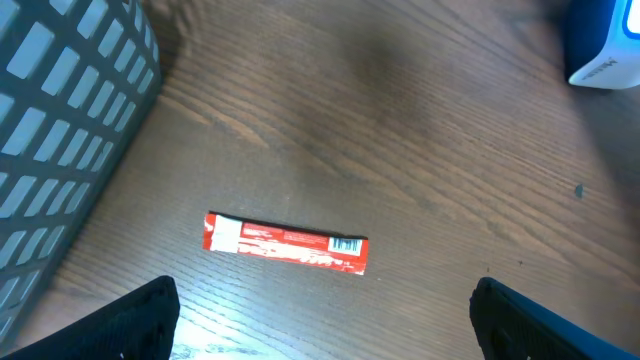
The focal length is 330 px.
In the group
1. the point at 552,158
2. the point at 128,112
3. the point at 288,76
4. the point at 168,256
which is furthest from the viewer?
the point at 552,158

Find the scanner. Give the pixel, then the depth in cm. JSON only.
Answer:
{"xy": [605, 40], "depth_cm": 32.1}

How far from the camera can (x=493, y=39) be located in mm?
375

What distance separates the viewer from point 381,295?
32.1cm

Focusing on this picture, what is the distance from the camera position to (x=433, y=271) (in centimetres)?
33.0

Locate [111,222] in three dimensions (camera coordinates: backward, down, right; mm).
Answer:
(-302, 39, -198)

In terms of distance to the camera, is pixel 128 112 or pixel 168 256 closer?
pixel 128 112

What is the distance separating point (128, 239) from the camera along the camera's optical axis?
0.991 ft

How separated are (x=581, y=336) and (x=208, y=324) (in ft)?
1.00

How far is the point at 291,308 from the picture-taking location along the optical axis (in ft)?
1.02

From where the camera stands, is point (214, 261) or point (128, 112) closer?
point (128, 112)

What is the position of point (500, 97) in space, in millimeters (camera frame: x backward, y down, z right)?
(-366, -95, 202)

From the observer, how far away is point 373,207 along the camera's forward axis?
1.090ft

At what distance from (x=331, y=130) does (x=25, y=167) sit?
0.791ft

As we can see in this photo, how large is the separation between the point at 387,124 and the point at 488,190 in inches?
5.14

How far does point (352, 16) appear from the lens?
14.12 inches

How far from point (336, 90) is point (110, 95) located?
20.5 cm

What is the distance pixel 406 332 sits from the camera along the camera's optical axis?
12.56 inches
